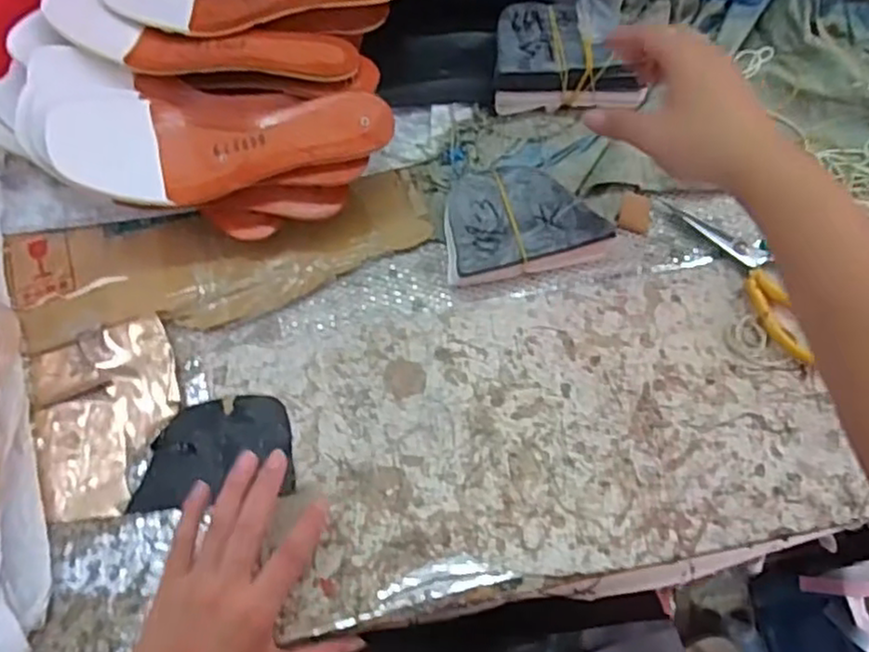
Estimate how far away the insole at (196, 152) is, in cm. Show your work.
Opposite edges: (43, 143), (389, 143)
True size ≈ 25.3 cm
Size in the image = 389 - 43 = 346 px
Focal length ≈ 690 px
Distance from the camera = focal length · true size / size in the image = 690 · 25.3 / 346 = 50.5 cm
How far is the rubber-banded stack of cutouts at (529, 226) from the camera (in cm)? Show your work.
Opposite edges: (446, 254), (614, 226)
True size ≈ 13.5 cm
Size in the image = √((614 - 446)² + (254 - 226)²) = 170 px
Distance from the camera = focal length · true size / size in the image = 690 · 13.5 / 170 = 54.8 cm
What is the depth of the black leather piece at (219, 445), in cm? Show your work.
Opposite edges: (128, 504), (295, 478)
True size ≈ 12.2 cm
Size in the image = √((295 - 128)² + (504 - 478)²) = 169 px
Distance from the camera = focal length · true size / size in the image = 690 · 12.2 / 169 = 49.8 cm
